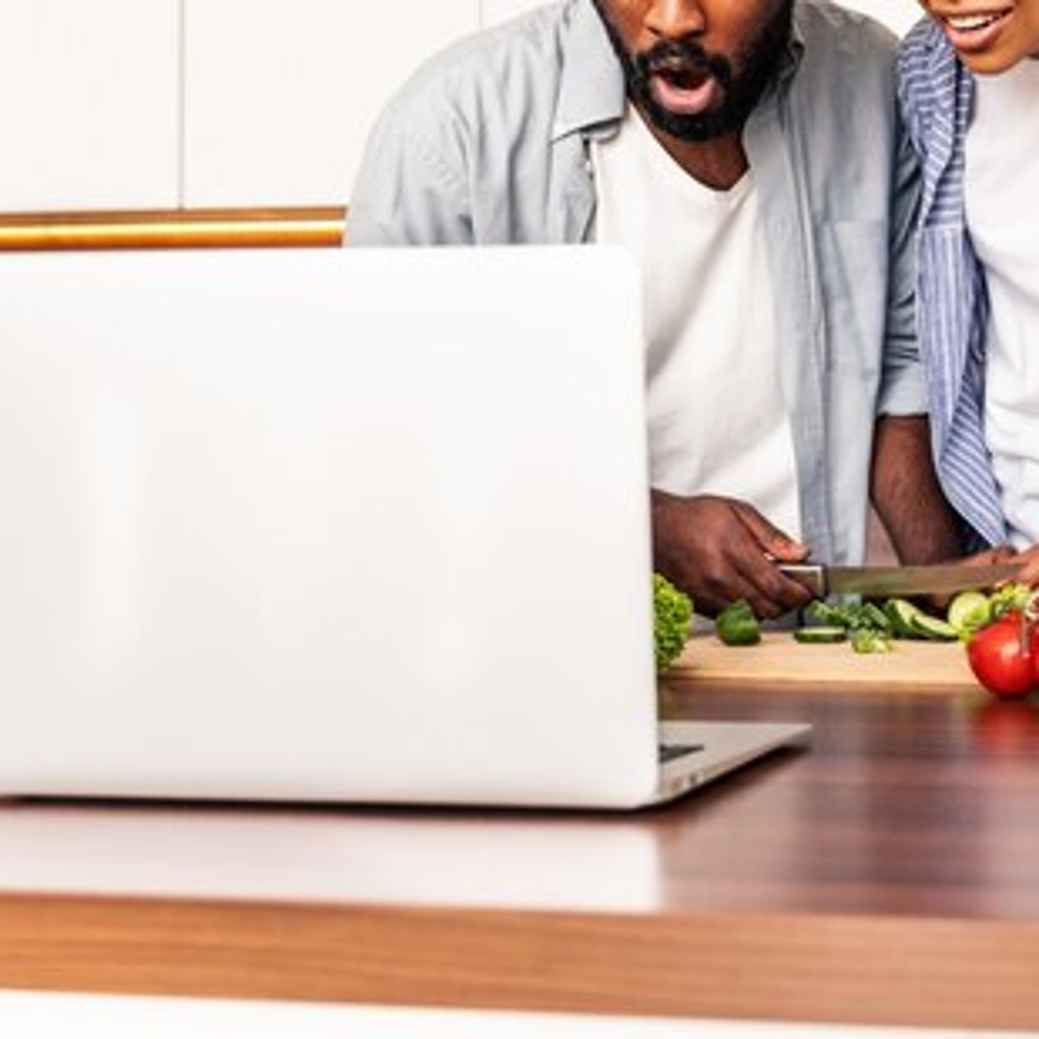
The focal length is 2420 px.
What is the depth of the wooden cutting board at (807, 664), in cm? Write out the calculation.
Endpoints: (679, 658), (968, 664)
True size ≈ 18.7 cm
Size in pixels = √((968 − 679)² + (664 − 658)²) = 289 px
Distance from the camera = focal length × true size / size in pixels = 2420 × 18.7 / 289 = 156.6 cm
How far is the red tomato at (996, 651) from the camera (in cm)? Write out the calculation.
Endpoints: (1009, 613), (1009, 699)
True size ≈ 4.8 cm
Size in pixels = 699 − 613 = 86 px
Distance from the camera = focal length × true size / size in pixels = 2420 × 4.8 / 86 = 135.1 cm
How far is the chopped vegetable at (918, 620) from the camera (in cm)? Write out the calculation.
Endpoints: (892, 627), (959, 631)
True size ≈ 4.7 cm
Size in pixels = √((959 − 892)² + (631 − 627)²) = 67 px
Distance from the camera = focal length × true size / size in pixels = 2420 × 4.7 / 67 = 169.8 cm
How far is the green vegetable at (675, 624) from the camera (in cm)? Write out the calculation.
Endpoints: (658, 573), (661, 674)
True size ≈ 6.2 cm
Size in pixels = √((661 − 658)² + (674 − 573)²) = 101 px
Distance from the camera = focal length × true size / size in pixels = 2420 × 6.2 / 101 = 148.6 cm
